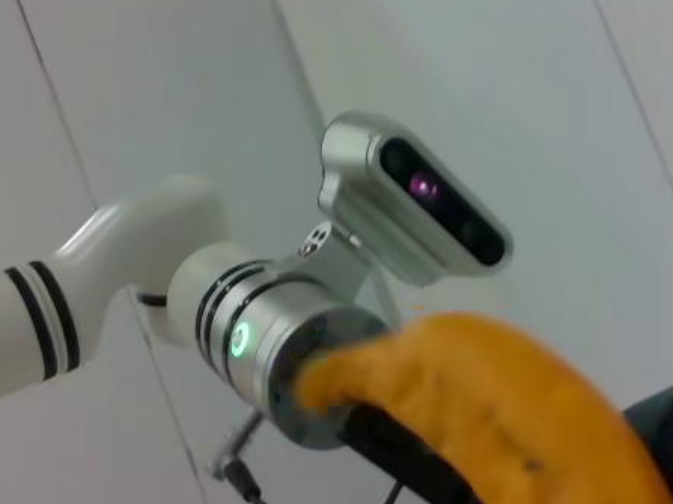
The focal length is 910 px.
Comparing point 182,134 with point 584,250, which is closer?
point 584,250

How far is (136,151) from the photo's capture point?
1447mm

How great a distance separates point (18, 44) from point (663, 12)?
1.12 meters

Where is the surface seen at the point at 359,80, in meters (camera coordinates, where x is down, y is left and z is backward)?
(-0.221, -0.029, -1.168)

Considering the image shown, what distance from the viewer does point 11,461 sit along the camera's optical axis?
1.45 meters

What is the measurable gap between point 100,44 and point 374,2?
1.886 feet

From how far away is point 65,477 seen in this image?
145.0cm

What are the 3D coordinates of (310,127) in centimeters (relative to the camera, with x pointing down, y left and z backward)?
(-19.6, 4.0, -143.1)

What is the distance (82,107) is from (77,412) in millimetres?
474

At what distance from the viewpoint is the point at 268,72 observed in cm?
143.4

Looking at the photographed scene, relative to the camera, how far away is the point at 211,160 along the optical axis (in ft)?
4.74

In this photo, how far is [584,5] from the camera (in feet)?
2.17

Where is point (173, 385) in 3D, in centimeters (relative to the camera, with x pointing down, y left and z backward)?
(20.8, 25.1, -143.8)

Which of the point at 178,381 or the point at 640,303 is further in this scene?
the point at 178,381

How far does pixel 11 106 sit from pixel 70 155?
0.12 meters

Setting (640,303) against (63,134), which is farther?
(63,134)

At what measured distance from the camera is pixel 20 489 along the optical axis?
1.45m

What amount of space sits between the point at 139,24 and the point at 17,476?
722 millimetres

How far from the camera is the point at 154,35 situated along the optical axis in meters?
1.43

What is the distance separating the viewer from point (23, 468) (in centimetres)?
145.1

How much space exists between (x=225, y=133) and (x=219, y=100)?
0.05 m
